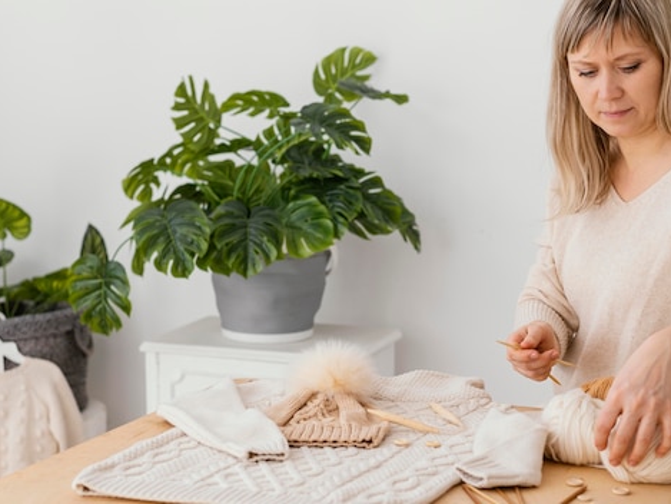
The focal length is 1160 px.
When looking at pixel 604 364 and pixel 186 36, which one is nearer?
pixel 604 364

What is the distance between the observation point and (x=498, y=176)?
2699 mm

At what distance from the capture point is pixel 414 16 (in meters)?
2.71

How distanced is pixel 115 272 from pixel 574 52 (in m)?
1.37

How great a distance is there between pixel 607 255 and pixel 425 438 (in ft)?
1.67

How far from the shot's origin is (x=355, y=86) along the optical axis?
8.37ft

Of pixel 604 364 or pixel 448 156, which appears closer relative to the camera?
pixel 604 364

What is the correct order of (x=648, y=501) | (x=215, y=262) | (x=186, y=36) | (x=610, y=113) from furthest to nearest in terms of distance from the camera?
(x=186, y=36), (x=215, y=262), (x=610, y=113), (x=648, y=501)

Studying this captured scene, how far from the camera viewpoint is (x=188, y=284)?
3.05 metres

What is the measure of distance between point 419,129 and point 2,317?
1.08 metres

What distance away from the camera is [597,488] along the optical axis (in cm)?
112

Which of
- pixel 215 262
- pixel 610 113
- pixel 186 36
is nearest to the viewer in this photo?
pixel 610 113

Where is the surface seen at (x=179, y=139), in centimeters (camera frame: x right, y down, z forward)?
(-40, -29, 298)

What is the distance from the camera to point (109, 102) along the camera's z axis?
3.07m

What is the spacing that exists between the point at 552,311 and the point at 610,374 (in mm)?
120

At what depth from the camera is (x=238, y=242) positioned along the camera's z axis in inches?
94.3

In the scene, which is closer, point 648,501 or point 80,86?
point 648,501

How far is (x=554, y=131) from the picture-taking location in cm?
164

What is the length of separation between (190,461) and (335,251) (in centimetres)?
155

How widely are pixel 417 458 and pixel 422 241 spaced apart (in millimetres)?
1626

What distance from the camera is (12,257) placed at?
9.72 ft

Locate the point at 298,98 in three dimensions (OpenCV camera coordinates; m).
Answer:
(-0.09, -0.38, 2.86)

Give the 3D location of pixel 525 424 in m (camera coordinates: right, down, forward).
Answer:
(0.20, 0.18, 1.20)
